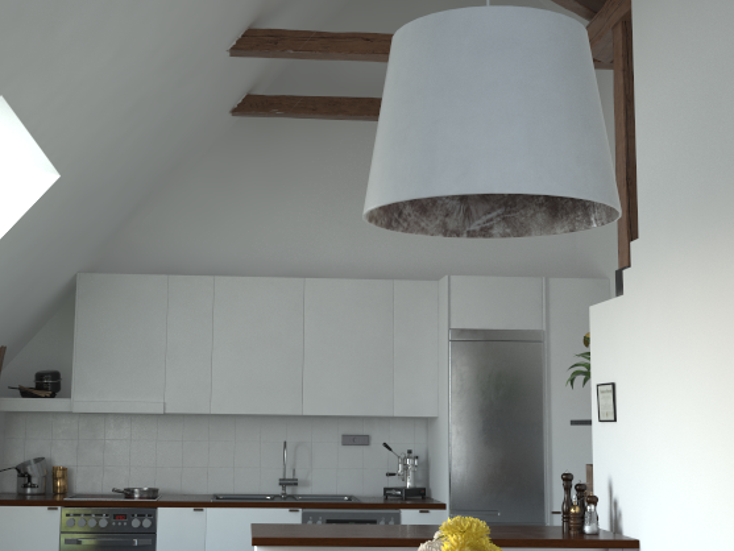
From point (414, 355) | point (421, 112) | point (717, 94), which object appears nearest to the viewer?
point (421, 112)

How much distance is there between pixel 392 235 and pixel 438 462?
5.43ft

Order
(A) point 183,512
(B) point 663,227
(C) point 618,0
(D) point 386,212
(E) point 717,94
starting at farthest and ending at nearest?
(A) point 183,512 → (C) point 618,0 → (B) point 663,227 → (E) point 717,94 → (D) point 386,212

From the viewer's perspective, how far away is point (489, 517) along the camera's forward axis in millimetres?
7395

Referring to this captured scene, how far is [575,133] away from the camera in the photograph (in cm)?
297

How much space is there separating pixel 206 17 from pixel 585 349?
11.1 ft

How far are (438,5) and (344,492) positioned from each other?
359cm

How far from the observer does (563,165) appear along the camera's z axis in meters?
2.92

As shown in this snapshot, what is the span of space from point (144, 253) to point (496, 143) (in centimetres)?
558

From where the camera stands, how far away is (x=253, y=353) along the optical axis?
768 cm

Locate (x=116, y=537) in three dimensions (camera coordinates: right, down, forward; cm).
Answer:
(-154, 160, 717)

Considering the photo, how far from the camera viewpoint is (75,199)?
6257 millimetres

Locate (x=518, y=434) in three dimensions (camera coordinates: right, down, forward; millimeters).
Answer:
(958, 1004, 7477)

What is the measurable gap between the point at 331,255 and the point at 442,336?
1099mm

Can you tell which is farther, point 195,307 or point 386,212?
point 195,307

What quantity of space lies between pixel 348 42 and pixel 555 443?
2.87 m

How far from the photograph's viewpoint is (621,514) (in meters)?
5.40

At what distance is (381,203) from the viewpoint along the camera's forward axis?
9.93ft

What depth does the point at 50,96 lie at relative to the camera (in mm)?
4740

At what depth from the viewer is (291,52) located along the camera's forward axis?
6.63 m

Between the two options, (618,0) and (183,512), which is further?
(183,512)

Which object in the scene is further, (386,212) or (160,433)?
(160,433)

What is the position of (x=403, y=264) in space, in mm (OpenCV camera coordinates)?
(261, -81, 8332)
